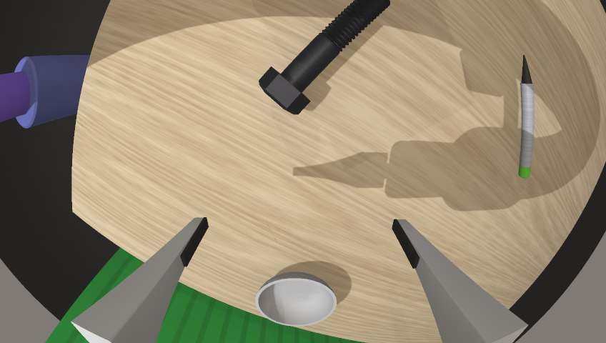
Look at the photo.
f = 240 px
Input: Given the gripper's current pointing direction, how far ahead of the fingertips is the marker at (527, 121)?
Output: That'd be 63 millimeters.
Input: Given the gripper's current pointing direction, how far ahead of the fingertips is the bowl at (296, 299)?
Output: That'd be 67 millimeters.
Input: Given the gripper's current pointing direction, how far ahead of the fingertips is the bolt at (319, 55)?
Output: That'd be 50 millimeters.
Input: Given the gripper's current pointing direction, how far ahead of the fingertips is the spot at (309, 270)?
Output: That'd be 72 millimeters.
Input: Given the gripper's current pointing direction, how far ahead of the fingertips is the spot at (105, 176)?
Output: That'd be 74 millimeters.
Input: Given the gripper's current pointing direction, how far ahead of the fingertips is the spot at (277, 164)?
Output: That'd be 74 millimeters.
